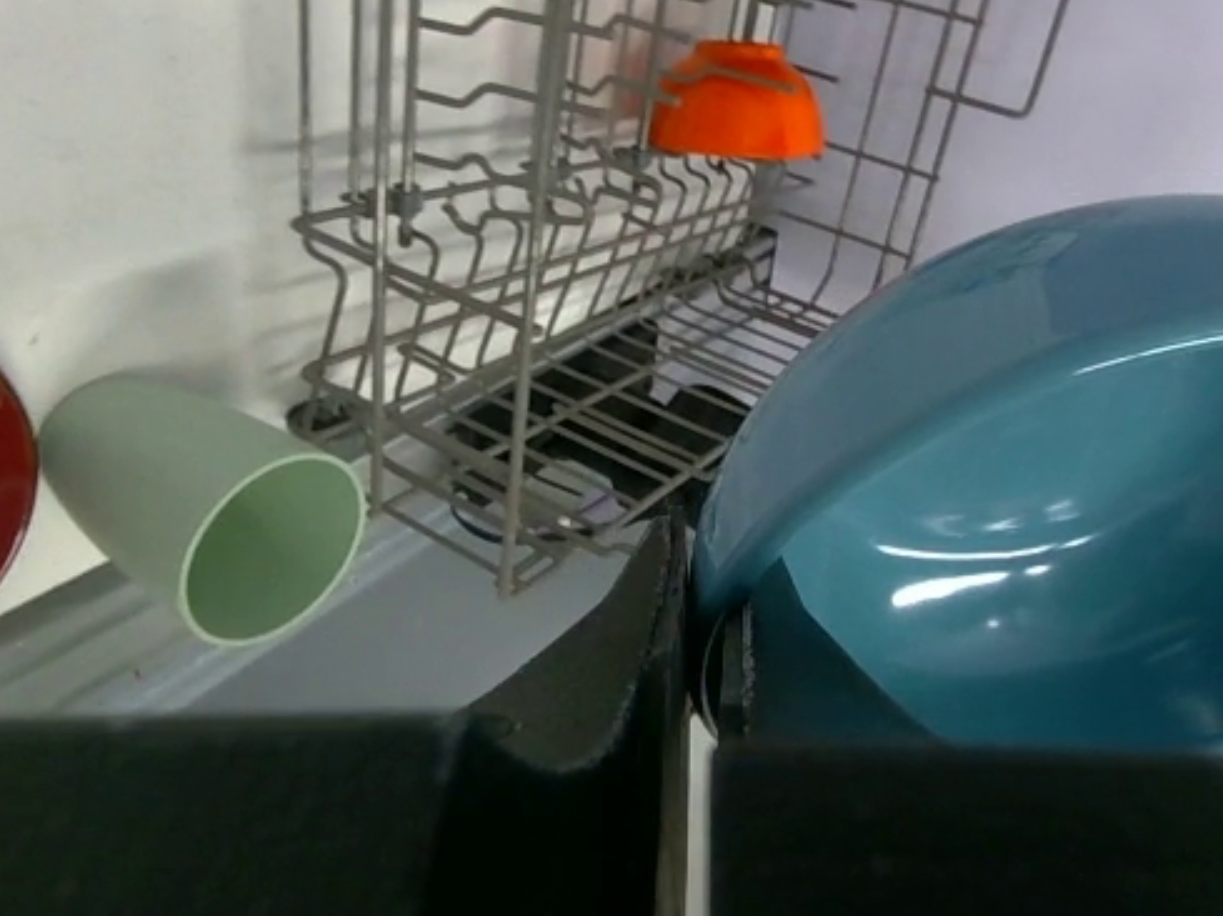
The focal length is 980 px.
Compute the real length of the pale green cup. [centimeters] Around 12.0 cm long.
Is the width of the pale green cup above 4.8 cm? yes
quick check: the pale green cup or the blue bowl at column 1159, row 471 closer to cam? Should be the blue bowl.
